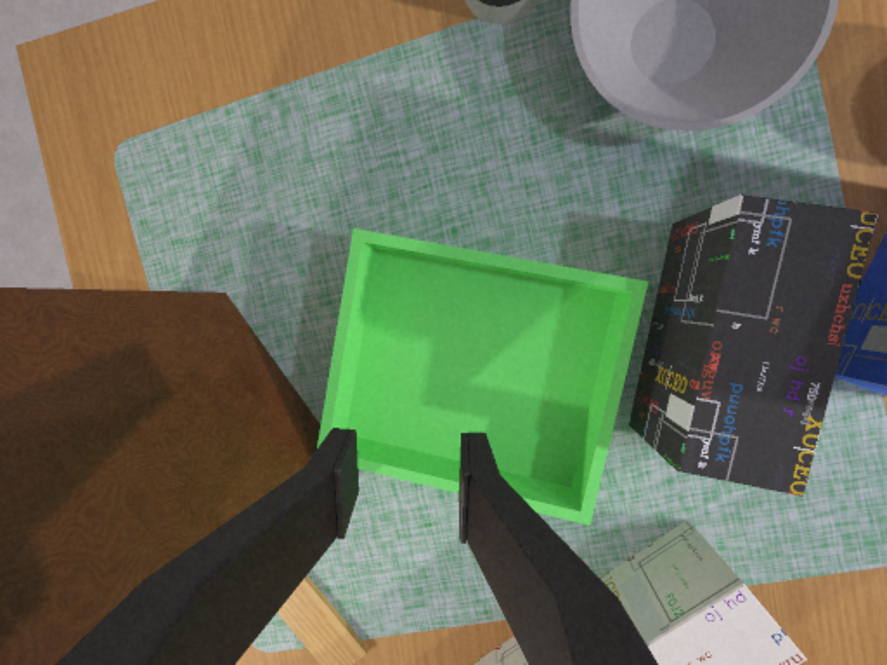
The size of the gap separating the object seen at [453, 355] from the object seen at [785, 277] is 18 mm.
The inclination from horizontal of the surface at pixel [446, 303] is 0°.
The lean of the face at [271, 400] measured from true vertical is 0°.
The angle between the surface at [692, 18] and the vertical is 90°.
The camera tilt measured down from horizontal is 82°.
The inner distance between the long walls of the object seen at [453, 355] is 122 mm.
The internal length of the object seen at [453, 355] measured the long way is 147 mm.
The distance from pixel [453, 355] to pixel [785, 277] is 167 mm.
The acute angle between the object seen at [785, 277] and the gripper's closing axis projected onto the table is 82°.
